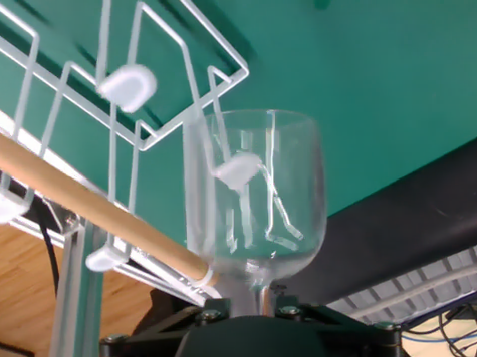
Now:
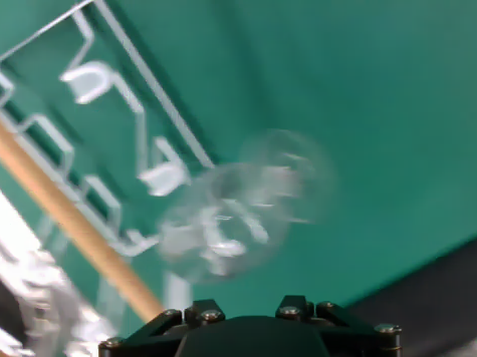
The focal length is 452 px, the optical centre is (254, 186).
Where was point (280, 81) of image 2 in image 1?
out of view
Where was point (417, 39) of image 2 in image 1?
out of view
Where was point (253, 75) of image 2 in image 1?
out of view
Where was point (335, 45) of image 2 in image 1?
out of view
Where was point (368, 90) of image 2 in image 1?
out of view
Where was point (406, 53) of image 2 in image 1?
out of view
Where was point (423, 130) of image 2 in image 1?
out of view
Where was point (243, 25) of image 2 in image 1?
out of view
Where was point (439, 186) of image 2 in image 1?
out of view
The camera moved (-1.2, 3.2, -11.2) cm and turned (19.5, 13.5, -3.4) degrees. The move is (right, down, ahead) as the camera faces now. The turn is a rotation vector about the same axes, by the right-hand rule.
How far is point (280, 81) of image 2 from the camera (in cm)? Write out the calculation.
In image 1: out of view, so can't triangulate
Estimated depth ≈ 35.0 cm
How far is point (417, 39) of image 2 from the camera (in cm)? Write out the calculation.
In image 1: out of view, so can't triangulate
Estimated depth ≈ 35.6 cm
